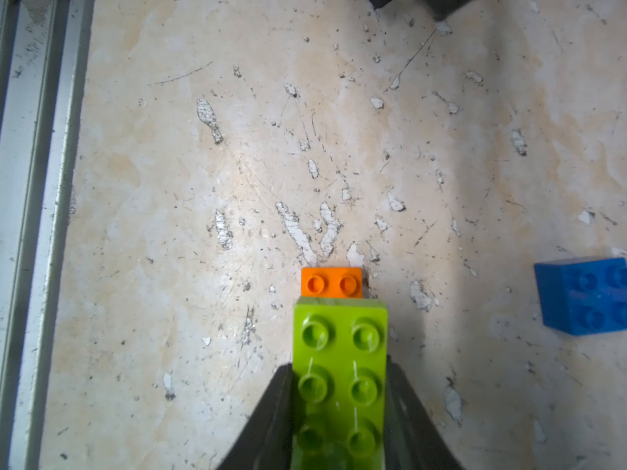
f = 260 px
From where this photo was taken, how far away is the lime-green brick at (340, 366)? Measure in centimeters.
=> 8.3 centimeters.
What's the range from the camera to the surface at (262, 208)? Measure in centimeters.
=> 15.3 centimeters.
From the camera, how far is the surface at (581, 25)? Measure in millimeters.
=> 143 millimeters.
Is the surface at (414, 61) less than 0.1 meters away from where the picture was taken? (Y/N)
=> N.
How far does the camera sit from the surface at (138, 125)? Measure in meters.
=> 0.164 meters.
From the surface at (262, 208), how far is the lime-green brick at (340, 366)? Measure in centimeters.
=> 9.5 centimeters.
